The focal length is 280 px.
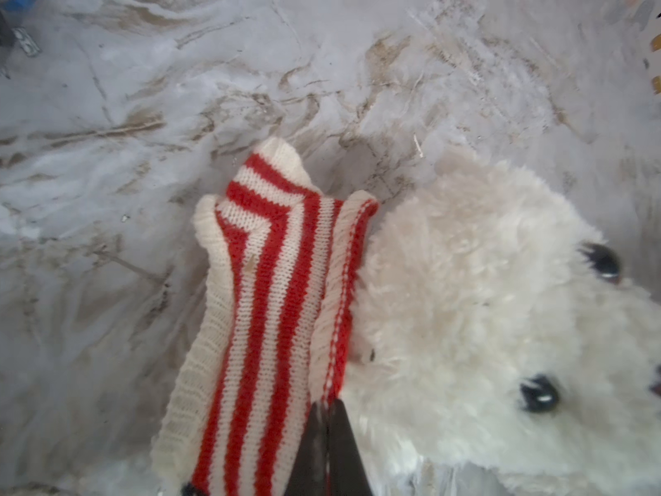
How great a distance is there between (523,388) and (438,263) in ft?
0.14

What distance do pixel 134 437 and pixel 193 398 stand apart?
3.5cm

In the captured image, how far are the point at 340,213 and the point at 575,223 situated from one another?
3.52 inches

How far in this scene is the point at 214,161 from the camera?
0.535 ft

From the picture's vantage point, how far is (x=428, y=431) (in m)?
0.09

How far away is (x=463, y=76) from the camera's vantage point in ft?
0.87

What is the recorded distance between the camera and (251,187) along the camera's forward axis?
0.487 feet

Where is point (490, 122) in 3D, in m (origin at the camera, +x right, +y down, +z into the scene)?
(0.151, -0.109, 0.270)

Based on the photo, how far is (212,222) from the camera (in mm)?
147

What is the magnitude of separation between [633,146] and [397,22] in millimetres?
372

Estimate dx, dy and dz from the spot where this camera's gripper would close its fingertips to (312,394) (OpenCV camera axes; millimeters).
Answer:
(-4, -8, 3)

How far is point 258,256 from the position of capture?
13.9 cm

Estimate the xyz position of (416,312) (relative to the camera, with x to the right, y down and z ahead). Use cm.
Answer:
(3.0, 2.1, 9.6)

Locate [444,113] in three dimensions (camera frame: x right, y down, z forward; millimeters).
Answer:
(98, -107, 247)

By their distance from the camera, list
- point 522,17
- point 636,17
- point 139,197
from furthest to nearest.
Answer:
point 636,17
point 522,17
point 139,197

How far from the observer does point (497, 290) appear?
3.54 inches

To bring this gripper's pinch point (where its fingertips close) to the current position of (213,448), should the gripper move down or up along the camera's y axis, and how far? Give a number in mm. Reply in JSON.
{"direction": "down", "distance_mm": 23}

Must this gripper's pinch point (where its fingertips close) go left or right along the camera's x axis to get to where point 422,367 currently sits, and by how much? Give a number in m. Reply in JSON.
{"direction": "right", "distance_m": 0.033}

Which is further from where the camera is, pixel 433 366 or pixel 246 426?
pixel 246 426

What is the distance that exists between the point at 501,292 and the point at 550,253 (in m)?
0.02

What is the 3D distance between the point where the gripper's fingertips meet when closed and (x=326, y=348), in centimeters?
2.3

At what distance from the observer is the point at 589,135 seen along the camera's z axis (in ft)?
1.11

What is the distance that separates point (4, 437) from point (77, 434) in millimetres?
25

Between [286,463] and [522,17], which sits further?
[522,17]

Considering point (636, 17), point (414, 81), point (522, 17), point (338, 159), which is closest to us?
point (338, 159)

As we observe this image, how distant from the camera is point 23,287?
0.12 meters

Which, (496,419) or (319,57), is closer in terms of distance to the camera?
(496,419)
